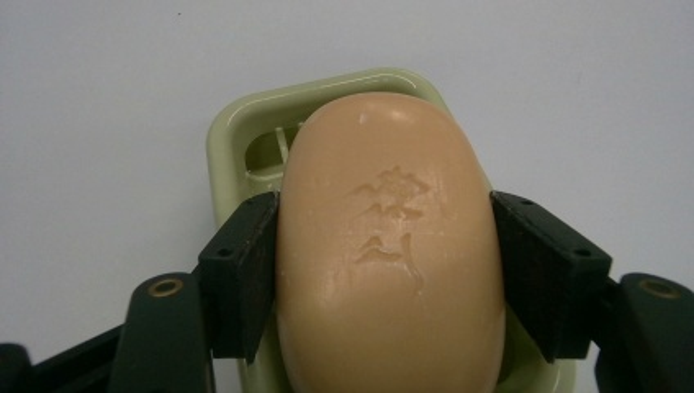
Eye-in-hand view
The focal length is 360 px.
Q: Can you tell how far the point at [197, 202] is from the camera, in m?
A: 0.144
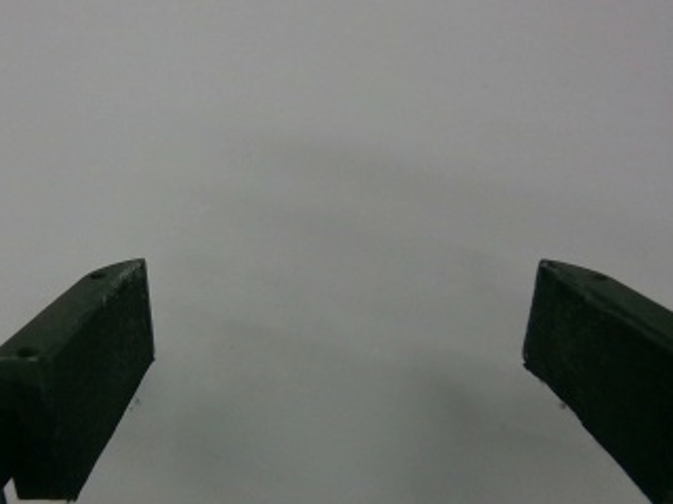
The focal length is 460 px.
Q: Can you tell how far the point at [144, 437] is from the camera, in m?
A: 0.107
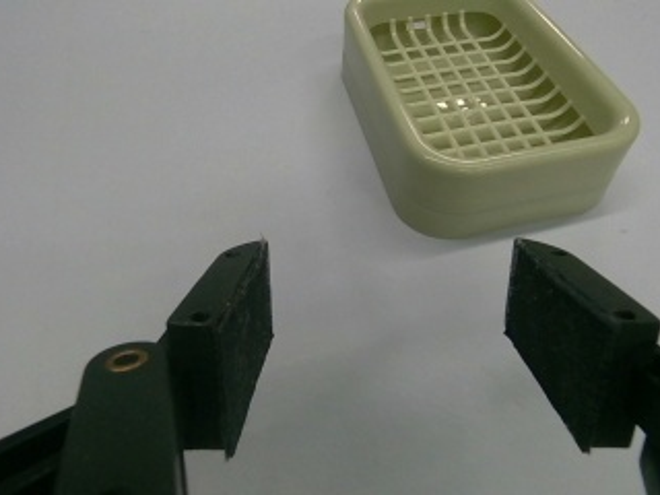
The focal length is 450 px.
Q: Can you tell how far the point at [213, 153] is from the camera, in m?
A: 0.194
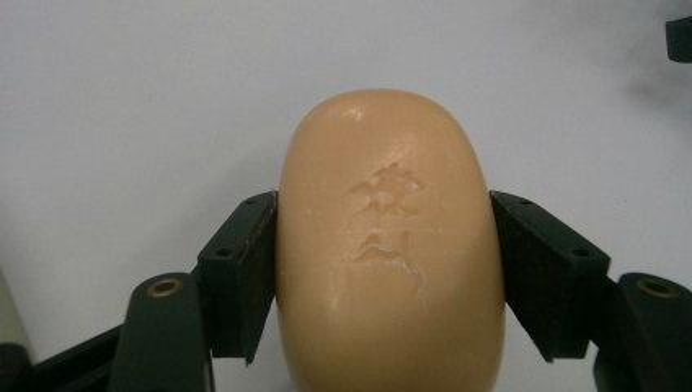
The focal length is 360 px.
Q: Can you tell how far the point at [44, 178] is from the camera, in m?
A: 0.170
